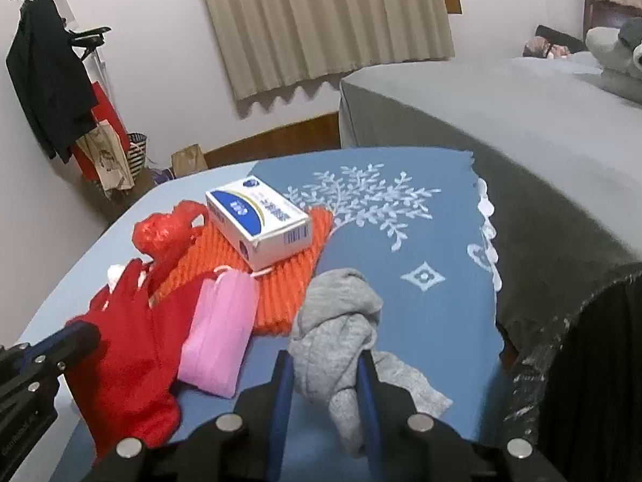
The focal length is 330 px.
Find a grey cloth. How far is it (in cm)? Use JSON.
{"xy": [336, 323], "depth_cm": 12.0}
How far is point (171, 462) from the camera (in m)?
0.065
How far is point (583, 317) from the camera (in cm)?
16.6
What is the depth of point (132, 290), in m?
0.223
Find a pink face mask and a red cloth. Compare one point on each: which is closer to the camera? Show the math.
Pink face mask: at (213, 349), depth: about 20.1 cm
Red cloth: at (121, 383), depth: about 17.0 cm
Compare the depths: 17.0 < 20.1
Closer: red cloth
